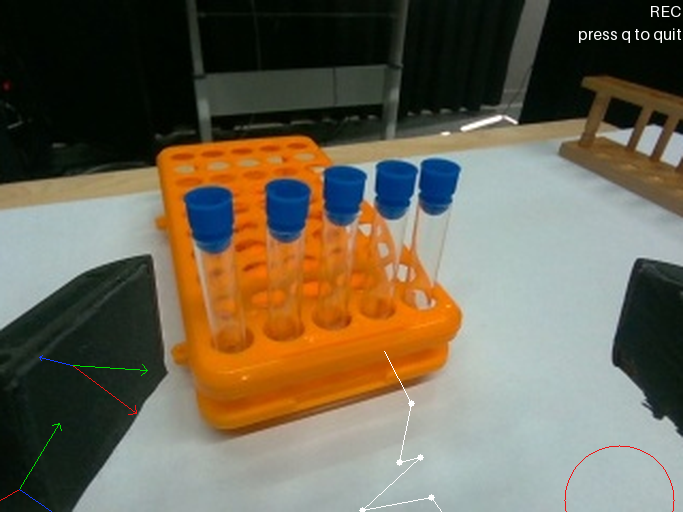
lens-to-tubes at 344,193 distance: 0.172 m.
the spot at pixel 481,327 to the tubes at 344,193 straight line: 0.154 m.
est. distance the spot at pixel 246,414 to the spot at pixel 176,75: 2.131 m.
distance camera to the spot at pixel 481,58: 2.502 m.
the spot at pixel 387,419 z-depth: 0.226 m.
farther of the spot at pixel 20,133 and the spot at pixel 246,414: The spot at pixel 20,133.
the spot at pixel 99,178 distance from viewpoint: 0.461 m.
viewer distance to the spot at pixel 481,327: 0.282 m.
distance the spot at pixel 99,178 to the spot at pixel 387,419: 0.387 m.
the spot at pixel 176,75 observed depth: 2.027 m.
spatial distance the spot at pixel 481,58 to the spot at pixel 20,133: 2.167 m.
